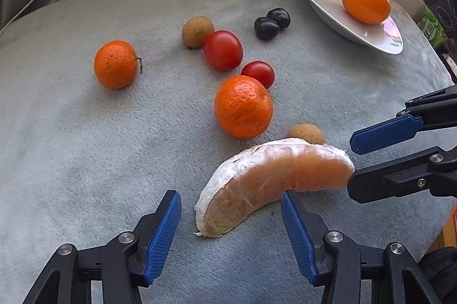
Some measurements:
To grasp the large orange at pixel [243, 104], the gripper must open about 4 centimeters.
Measured in 3D, the distance from the large orange at pixel [243, 104] to the grey cushion at pixel [61, 158] is 13 centimeters.
